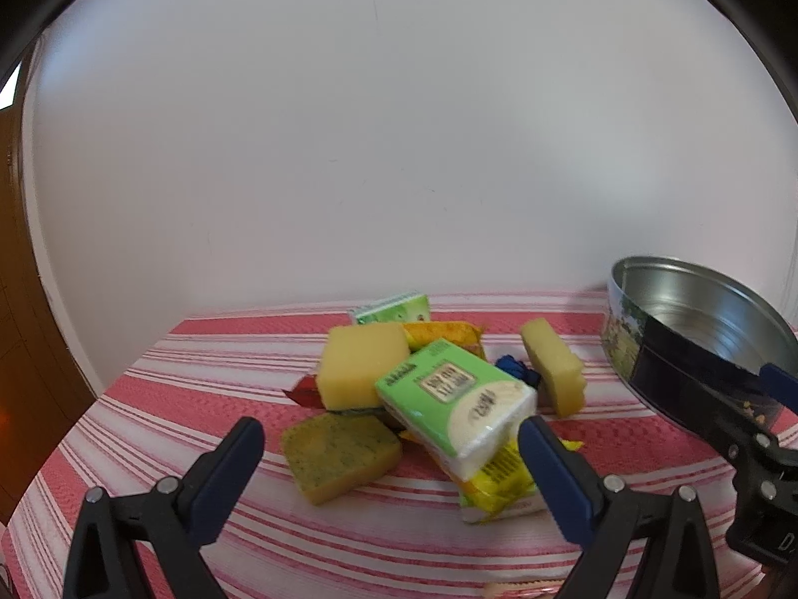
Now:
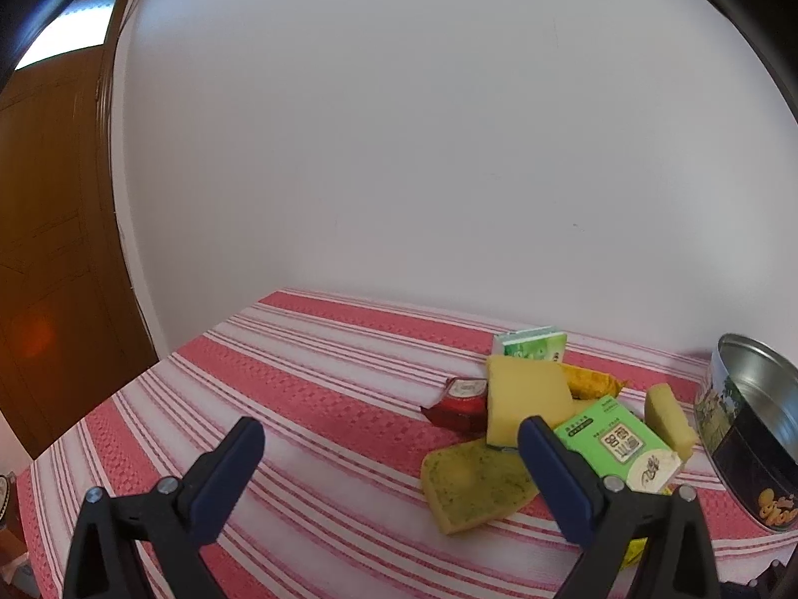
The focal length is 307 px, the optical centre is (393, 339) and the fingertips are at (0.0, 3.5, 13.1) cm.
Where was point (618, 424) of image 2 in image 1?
[444, 364]
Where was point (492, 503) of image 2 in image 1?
[341, 466]
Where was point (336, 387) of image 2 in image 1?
[226, 391]
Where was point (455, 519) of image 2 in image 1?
[305, 485]
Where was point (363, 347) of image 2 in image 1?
[251, 351]
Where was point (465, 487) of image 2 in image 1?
[315, 455]
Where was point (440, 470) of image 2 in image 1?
[293, 443]
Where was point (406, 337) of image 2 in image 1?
[287, 334]
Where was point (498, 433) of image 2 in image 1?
[330, 397]
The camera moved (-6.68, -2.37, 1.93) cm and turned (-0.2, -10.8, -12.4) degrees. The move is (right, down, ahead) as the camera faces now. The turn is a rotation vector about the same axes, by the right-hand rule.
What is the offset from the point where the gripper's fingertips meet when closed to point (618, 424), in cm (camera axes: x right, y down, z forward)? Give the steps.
Match in image 1: (444, 364)
Lens distortion: too large to triangulate
Depth ≈ 14.0 cm
Right of the camera ≈ 13.2 cm
Down from the camera ≈ 5.0 cm
Offset = (right, down, depth) - fingertips = (13.2, 5.0, 14.0) - (0.0, 3.5, 13.1) = (13.2, 1.5, 0.9) cm
Between the fingers? no
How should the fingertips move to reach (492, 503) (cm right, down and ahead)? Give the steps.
Match in image 1: (341, 466)
Lens distortion: too large to triangulate
Depth ≈ 15.2 cm
Right of the camera ≈ 5.7 cm
Down from the camera ≈ 9.4 cm
Offset = (right, down, depth) - fingertips = (5.7, 9.4, 15.2) - (0.0, 3.5, 13.1) = (5.7, 5.9, 2.1) cm
Between the fingers? no
